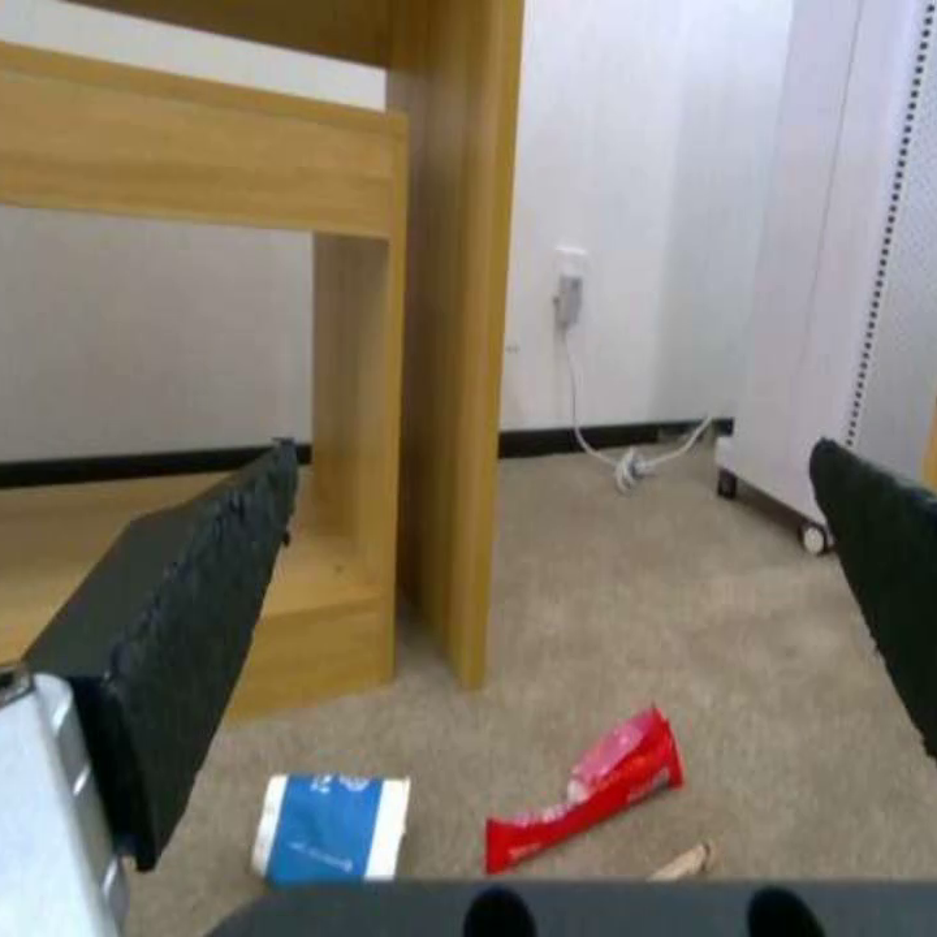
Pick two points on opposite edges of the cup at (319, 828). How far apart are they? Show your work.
Physical size ≈ 12.8 cm
Edges: (257, 828), (405, 828)
Size in the image = 405 - 257 = 148 px
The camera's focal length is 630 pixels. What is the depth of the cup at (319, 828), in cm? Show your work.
Depth = focal length × physical size / size in the image = 630 × 12.8 / 148 = 54.5 cm
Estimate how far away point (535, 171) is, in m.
1.397
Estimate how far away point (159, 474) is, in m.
1.190
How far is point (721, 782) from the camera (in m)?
0.741
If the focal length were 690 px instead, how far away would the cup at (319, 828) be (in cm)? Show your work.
Depth = focal length × physical size / size in the image = 690 × 12.8 / 148 = 59.7 cm
